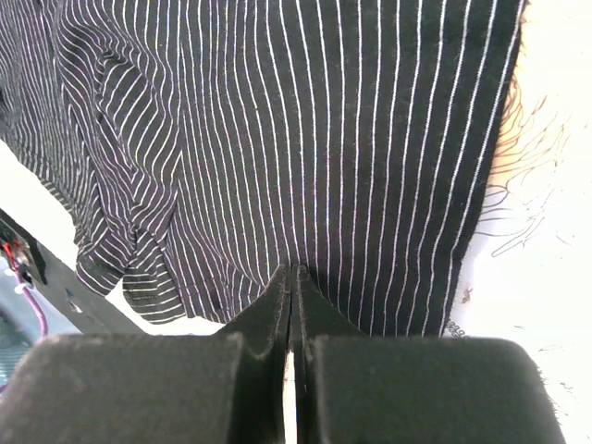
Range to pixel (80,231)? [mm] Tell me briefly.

From the viewpoint of this photo, pixel (80,231) is 251mm away.

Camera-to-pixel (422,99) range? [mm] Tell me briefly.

Measured from the camera, pixel (422,99) is 92mm away.

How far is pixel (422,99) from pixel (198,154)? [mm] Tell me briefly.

The distance of pixel (422,99) from pixel (198,154) is about 92mm.

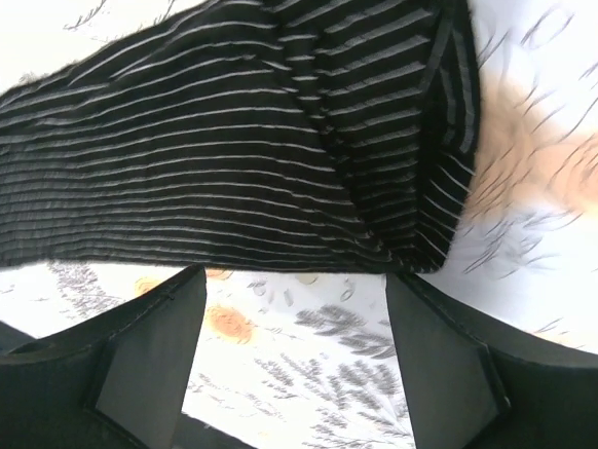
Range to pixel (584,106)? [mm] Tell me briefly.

From the viewpoint of this photo, pixel (584,106) is 101mm away.

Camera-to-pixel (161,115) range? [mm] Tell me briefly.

Measured from the camera, pixel (161,115) is 147mm away.

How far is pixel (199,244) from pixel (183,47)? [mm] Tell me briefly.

The distance of pixel (199,244) from pixel (183,47) is about 77mm.

